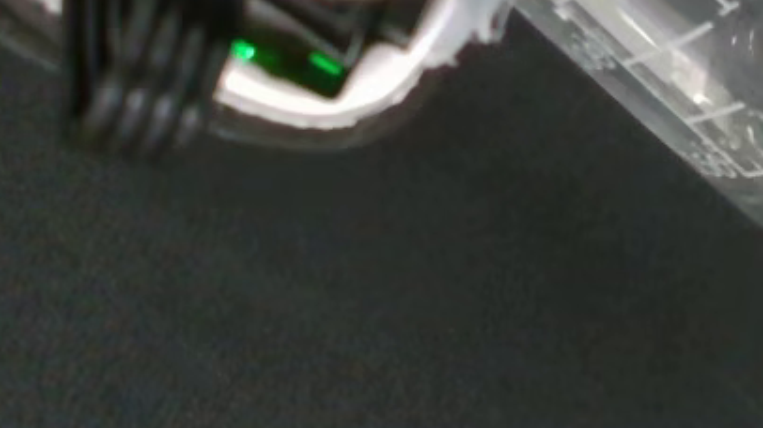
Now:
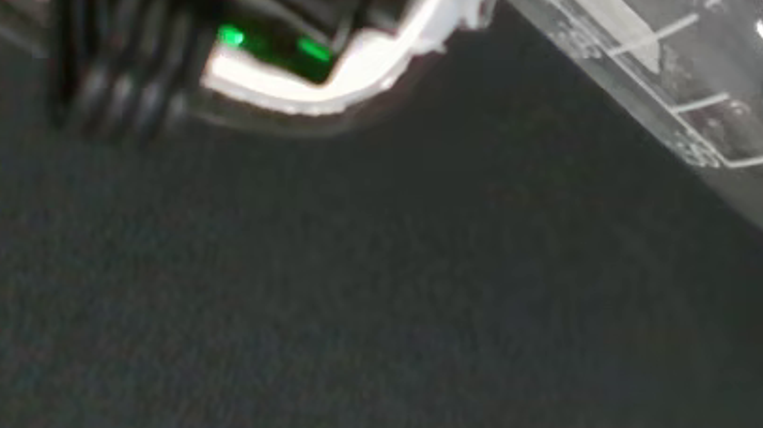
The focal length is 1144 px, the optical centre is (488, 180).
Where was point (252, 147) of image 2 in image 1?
[267, 279]
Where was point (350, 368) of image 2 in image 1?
out of view
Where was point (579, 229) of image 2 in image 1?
[658, 371]
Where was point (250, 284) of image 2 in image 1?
out of view
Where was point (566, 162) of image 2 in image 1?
[636, 290]
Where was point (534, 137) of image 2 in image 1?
[595, 262]
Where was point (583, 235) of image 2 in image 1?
[664, 378]
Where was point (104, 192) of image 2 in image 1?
[105, 332]
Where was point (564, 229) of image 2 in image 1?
[640, 371]
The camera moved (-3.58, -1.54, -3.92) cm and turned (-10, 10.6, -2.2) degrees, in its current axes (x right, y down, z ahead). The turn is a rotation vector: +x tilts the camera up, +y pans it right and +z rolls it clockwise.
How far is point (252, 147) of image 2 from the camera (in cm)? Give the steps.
Match in image 1: (267, 279)
Lens distortion: small
Corrected for the turn = (267, 279) rotated by (10, -10.6, 2.2) degrees = (36, 65)
Parallax in x = 36 − 252 = -216 px
Pixels from centre = 36 − 488 = -452 px
Depth = (focal length × move right − pixels from centre × move ahead) / parallax = (1144 × (-3.58) − (-452) × (-3.92)) / (-216) = (-4095.52 − 1771.84) / (-216) = -5867.36 / (-216) = 27.2 cm
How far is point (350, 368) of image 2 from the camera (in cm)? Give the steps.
Match in image 1: out of view, so can't triangulate
Depth by eye ≈ 29.1 cm
